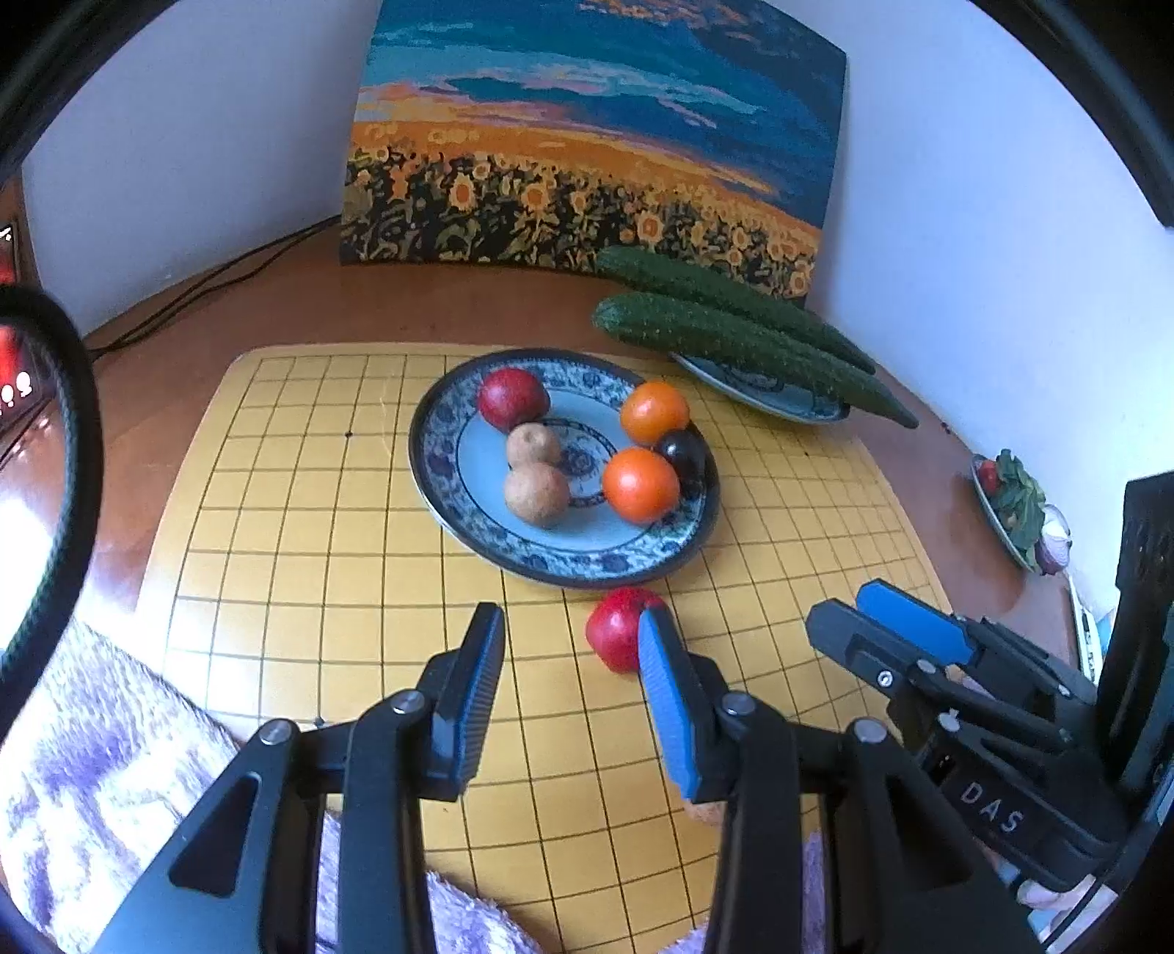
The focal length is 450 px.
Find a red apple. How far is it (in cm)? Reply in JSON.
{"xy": [613, 624], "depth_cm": 14.5}
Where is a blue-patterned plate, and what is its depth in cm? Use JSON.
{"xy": [593, 548], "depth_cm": 18.6}
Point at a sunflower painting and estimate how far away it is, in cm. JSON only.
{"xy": [544, 133], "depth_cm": 28.5}
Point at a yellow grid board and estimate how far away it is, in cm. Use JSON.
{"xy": [303, 584], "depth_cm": 15.0}
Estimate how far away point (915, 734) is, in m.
0.078
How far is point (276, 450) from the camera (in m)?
0.182
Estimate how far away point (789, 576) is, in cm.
20.7
